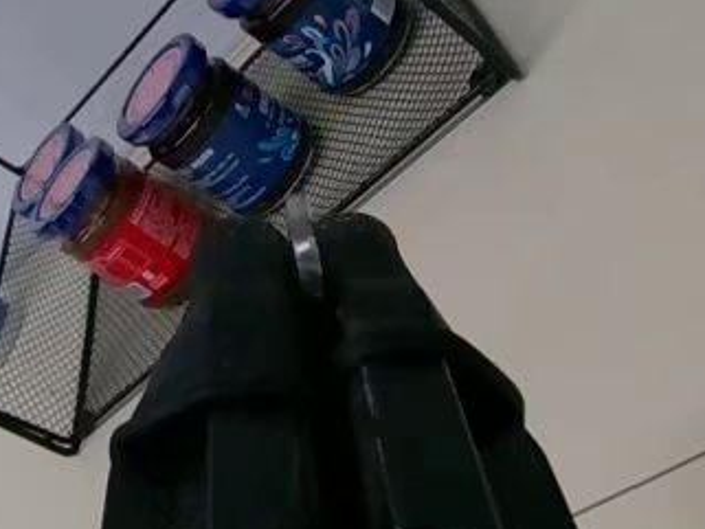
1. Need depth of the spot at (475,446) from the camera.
6.6 cm
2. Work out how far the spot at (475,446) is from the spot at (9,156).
58.2 cm
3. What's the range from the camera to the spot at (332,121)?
42.3 cm
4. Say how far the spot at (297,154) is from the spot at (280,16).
6.5 cm
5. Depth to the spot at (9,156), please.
58.5 cm
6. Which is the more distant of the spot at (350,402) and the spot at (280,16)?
the spot at (280,16)
